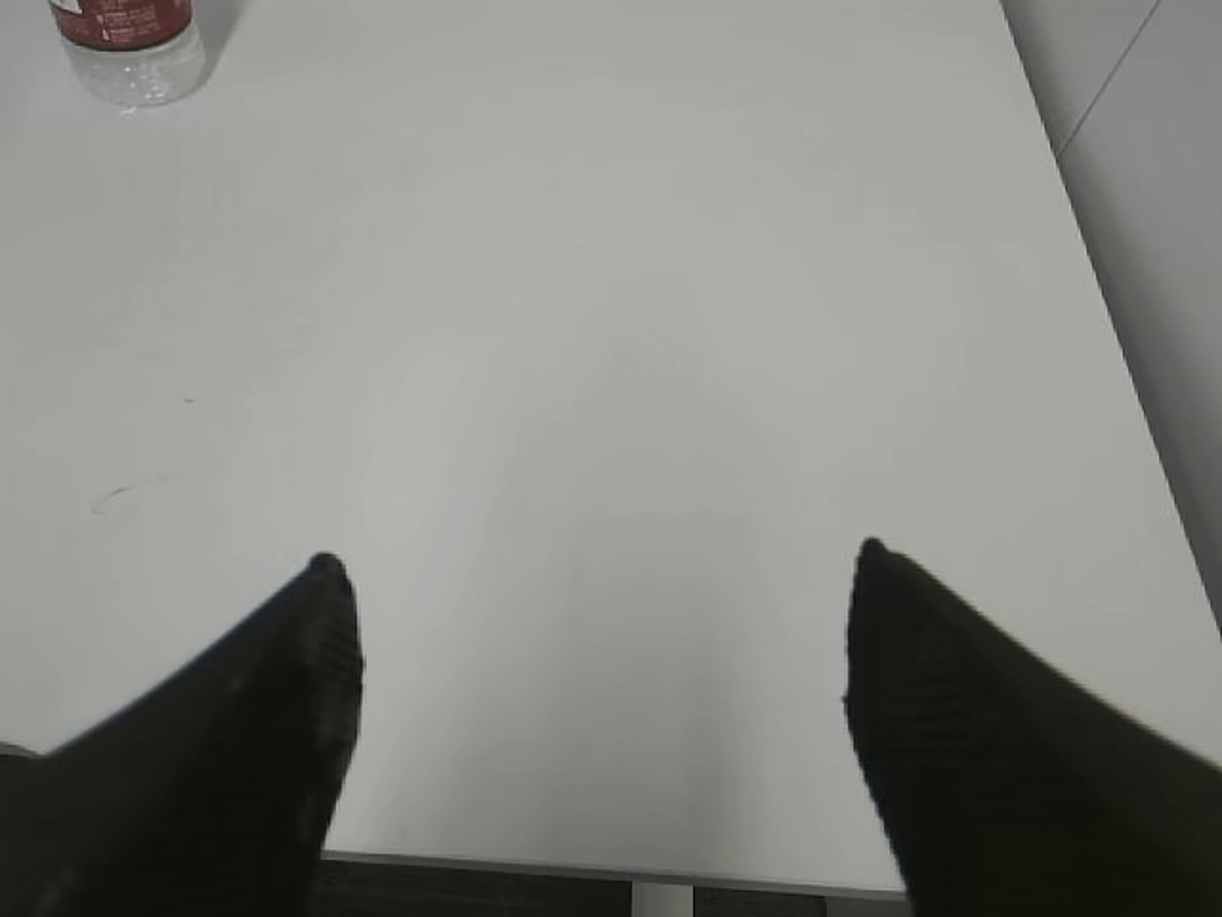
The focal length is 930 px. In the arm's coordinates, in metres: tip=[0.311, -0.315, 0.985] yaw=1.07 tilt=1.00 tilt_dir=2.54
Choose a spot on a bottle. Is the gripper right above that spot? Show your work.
Bottle: pixel (138, 52)
Where the gripper would land: (489, 869)
Gap right in the image ≈ -0.188 m
Gap up in the image ≈ 0.351 m
Image right, in the arm's axes = (cos(yaw), sin(yaw)) = (cos(1.07), sin(1.07)) = (0.480, 0.877)
Image up, in the arm's axes = (-sin(yaw), cos(yaw)) = (-0.877, 0.480)
Move = gap right × image right + gap up × image up = -0.188 × (0.480, 0.877) + 0.351 × (-0.877, 0.480) = (-0.398, 0.004) m
New position = tip + move = (0.311, -0.315) + (-0.398, 0.004) = (-0.087, -0.311) m
Length of the move = √((-0.398)² + 0.004²) = 0.398 m
Lined up (within 0.02 m)? 0.398 ≥ 0.02, so no
